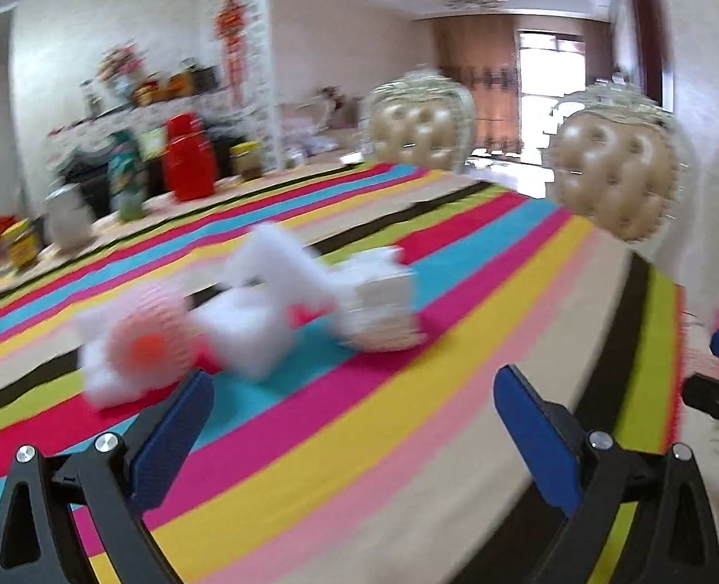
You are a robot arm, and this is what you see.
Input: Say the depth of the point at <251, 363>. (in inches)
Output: 9.6
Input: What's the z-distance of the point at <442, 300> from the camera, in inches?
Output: 13.5
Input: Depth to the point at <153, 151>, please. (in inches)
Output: 77.6
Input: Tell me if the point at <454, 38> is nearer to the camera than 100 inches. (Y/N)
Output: N
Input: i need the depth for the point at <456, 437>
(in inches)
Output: 8.0
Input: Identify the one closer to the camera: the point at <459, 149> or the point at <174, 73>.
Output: point at <459, 149>
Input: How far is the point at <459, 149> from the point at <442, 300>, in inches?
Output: 41.4
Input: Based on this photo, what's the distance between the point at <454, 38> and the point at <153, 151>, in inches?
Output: 193.5
